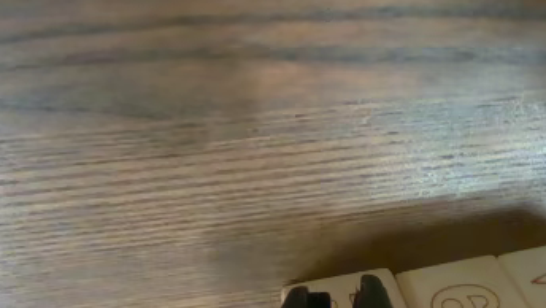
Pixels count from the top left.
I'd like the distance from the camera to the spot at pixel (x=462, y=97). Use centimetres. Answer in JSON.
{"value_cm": 11.3}
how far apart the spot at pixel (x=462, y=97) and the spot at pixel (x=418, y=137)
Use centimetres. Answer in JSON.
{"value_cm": 1.4}
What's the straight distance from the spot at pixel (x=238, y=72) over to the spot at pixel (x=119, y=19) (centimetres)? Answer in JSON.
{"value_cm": 2.4}
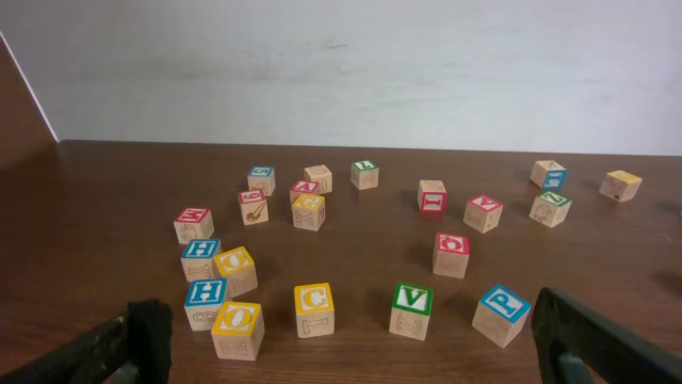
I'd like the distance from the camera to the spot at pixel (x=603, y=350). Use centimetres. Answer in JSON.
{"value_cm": 6.5}
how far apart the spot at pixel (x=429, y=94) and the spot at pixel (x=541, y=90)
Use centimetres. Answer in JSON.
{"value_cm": 18.2}
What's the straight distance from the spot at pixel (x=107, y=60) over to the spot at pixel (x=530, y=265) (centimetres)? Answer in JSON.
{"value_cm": 69.6}
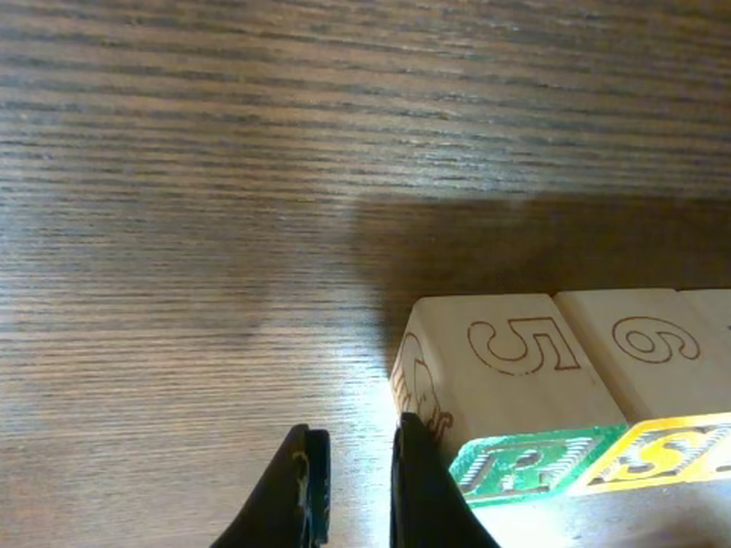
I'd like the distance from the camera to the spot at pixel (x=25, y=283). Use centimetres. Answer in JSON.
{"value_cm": 7.8}
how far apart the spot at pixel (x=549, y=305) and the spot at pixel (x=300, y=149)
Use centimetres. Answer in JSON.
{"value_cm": 6.1}
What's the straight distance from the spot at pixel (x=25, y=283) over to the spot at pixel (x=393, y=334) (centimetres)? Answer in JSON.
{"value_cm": 6.8}
